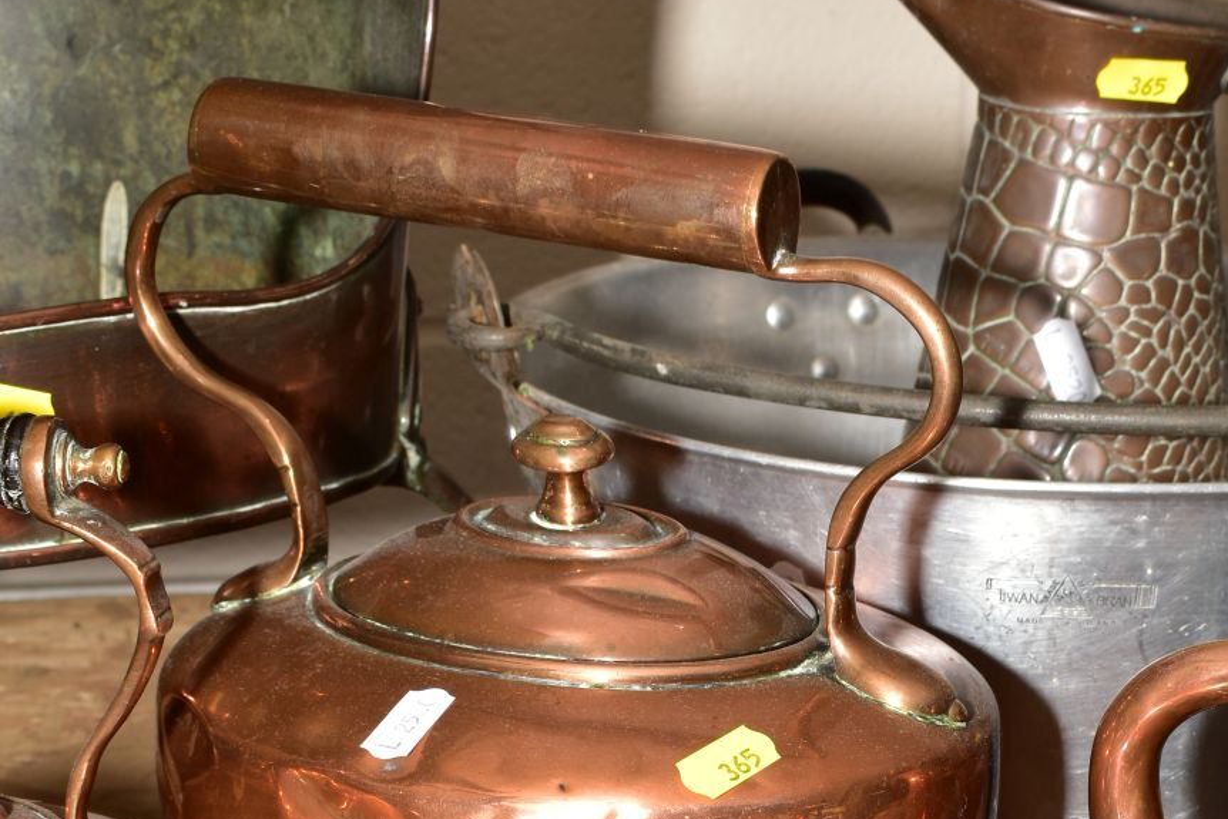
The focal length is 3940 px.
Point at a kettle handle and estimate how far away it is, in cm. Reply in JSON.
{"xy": [564, 210], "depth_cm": 87.0}
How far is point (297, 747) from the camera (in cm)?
86.3
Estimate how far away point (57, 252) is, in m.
1.017
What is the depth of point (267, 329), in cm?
99.2
